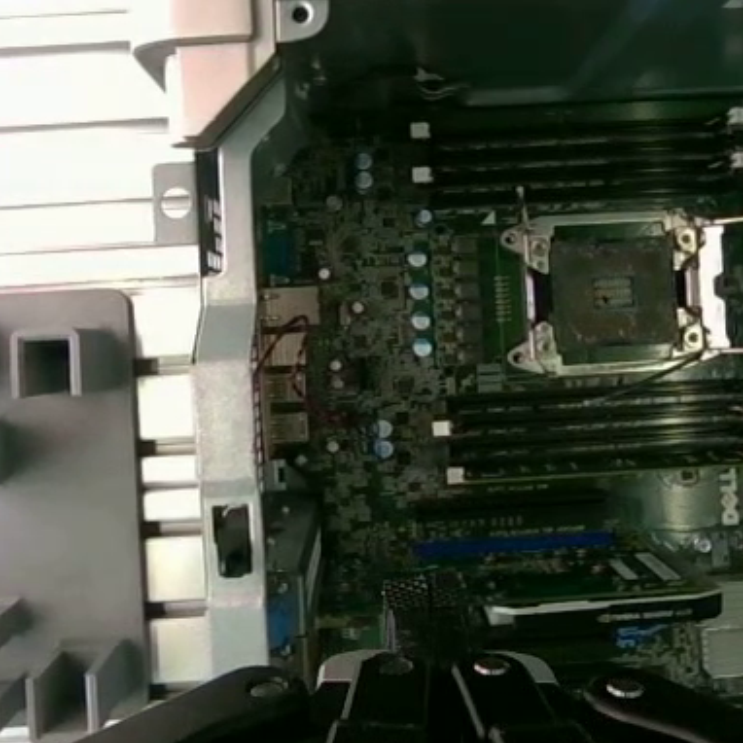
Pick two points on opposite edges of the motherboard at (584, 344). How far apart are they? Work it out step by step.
Real span ≈ 25.9 cm
Edges: (579, 109), (593, 662)
Span in pixels = sqrt((593 - 579)^2 + (662 - 109)^2) = 553 px
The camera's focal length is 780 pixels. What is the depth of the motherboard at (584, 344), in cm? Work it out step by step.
Depth = focal length * real span / span in pixels = 780 * 25.9 / 553 = 36.5 cm
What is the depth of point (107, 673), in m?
0.34
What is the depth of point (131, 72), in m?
0.38
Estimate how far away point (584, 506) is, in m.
0.36
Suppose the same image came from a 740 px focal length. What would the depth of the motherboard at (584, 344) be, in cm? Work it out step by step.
Depth = focal length * real span / span in pixels = 740 * 25.9 / 553 = 34.7 cm
